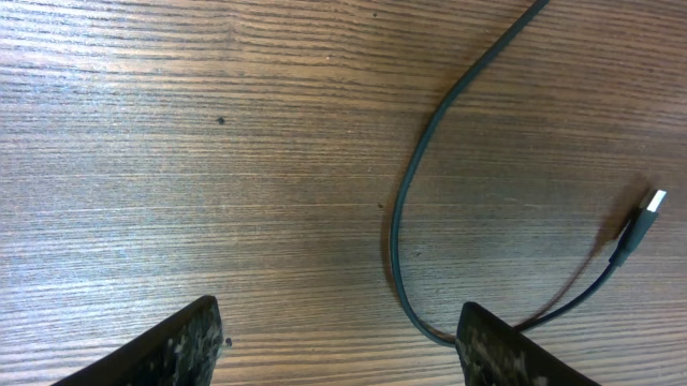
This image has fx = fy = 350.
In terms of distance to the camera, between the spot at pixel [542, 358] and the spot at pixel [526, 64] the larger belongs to the spot at pixel [526, 64].
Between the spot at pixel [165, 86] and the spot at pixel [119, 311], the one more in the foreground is the spot at pixel [165, 86].
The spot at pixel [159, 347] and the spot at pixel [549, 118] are 187 millimeters apart.
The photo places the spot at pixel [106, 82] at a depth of 130 millimeters.
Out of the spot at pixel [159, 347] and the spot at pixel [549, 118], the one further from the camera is the spot at pixel [549, 118].
